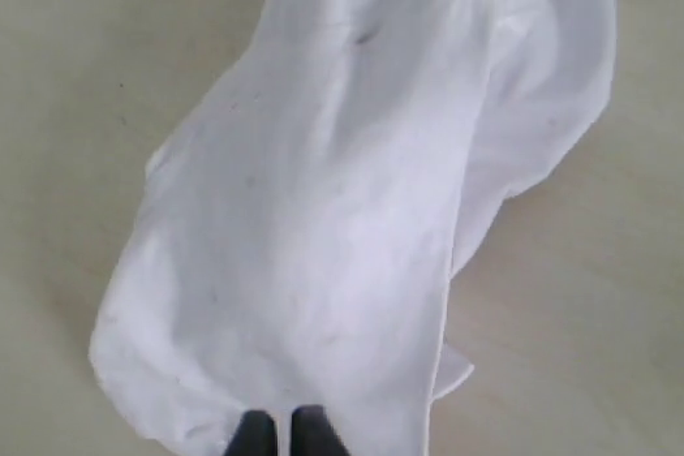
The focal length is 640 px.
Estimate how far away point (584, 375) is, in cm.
25.0
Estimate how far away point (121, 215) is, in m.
0.366
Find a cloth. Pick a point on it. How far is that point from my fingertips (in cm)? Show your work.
Where the fingertips would meet: pixel (276, 454), depth ~ 12.0 cm
Cloth: pixel (343, 170), depth ~ 20.7 cm
Forward = object depth - fingertip depth = 20.7 - 12.0 = 8.7 cm
Right of the fingertips ~ 2.1 cm
Down from the fingertips ~ -6.9 cm
Total distance = sqrt(forward**2 + right**2 + down**2) = sqrt(8.7**2 + 2.1**2 + (-6.9)**2) = 11.3 cm
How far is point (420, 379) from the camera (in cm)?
20.4
